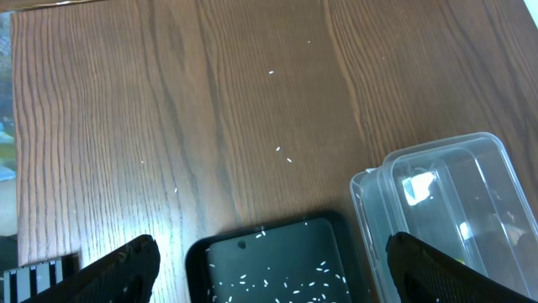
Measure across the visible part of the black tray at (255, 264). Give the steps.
Real size: about 20.6 cm
Edge pixels: (186, 257), (356, 257)
Apparent size = 356 - 186 = 170 px
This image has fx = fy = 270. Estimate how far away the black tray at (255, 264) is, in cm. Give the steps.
Depth = focal length * real size / apparent size = 270 * 20.6 / 170 = 32.7 cm
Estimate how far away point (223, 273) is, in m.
0.322
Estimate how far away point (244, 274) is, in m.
0.324
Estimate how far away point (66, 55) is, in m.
0.369
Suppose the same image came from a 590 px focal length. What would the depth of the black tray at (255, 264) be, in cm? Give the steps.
Depth = focal length * real size / apparent size = 590 * 20.6 / 170 = 71.5 cm
